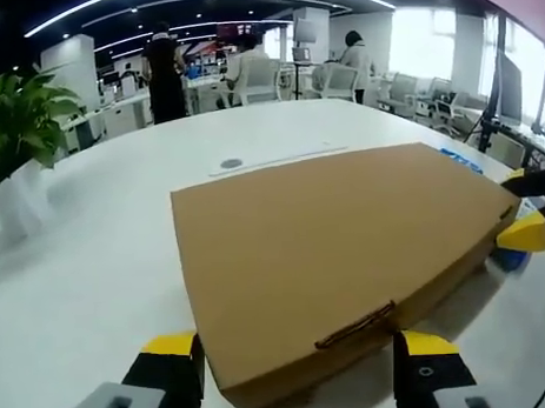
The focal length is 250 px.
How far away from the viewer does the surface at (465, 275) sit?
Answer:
about 13.7 centimetres
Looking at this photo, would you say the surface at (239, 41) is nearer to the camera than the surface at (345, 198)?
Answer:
no
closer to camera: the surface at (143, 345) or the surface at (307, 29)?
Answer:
the surface at (143, 345)
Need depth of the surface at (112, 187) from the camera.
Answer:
about 42.7 centimetres
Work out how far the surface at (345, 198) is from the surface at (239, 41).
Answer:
about 336.3 centimetres
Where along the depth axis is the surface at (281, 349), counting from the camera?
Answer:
about 8.1 centimetres
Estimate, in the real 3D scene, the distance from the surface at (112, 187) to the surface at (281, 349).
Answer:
about 48.5 centimetres
